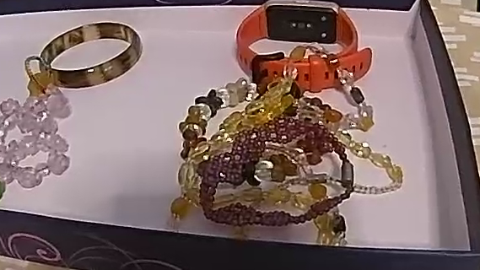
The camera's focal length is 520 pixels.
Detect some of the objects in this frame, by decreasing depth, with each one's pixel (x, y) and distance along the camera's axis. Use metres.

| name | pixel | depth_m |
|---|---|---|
| brown striped bangle | [40, 70] | 0.296 |
| orange smart watch | [326, 38] | 0.279 |

